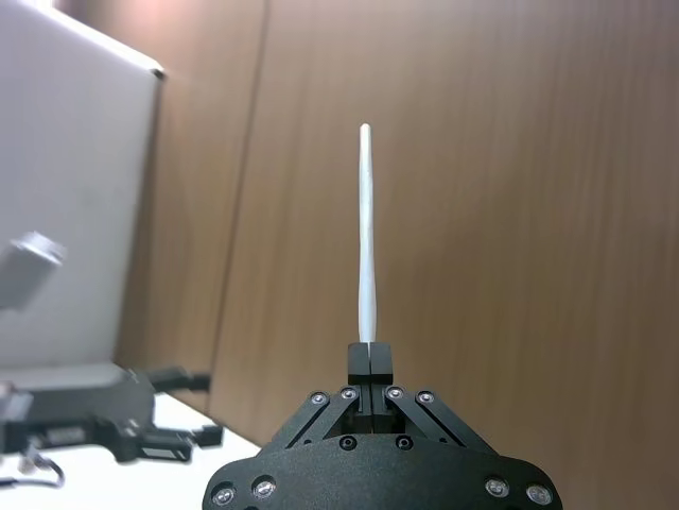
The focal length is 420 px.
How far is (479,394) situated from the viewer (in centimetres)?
44.4

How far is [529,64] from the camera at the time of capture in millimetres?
443

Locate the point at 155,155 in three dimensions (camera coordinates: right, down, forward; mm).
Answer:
(-405, -217, 903)

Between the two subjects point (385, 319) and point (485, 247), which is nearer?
point (485, 247)

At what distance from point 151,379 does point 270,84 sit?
1.674 feet

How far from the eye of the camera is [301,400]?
0.594 metres

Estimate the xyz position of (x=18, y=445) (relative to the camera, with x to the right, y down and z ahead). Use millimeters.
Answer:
(-225, 132, 288)

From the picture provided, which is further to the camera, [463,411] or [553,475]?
[463,411]

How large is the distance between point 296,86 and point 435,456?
2.070 ft

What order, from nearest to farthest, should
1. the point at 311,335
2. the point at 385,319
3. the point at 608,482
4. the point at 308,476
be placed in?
the point at 308,476, the point at 608,482, the point at 385,319, the point at 311,335

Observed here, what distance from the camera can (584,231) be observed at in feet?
1.307

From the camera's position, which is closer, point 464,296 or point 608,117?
point 608,117

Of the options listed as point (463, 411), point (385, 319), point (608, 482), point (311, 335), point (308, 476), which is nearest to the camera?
point (308, 476)

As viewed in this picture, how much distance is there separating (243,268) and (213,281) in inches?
2.99

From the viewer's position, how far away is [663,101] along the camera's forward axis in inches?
14.53

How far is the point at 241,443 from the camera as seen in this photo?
64.2 centimetres

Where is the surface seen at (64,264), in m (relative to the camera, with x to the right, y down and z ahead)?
(-0.533, 0.017, 0.794)

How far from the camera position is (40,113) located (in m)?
0.745

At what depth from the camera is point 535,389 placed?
41.2 centimetres

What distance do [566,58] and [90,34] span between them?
33.26 inches

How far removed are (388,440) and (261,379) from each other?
0.569 m

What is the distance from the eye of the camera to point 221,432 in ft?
1.081

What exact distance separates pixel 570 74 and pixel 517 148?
0.085 m
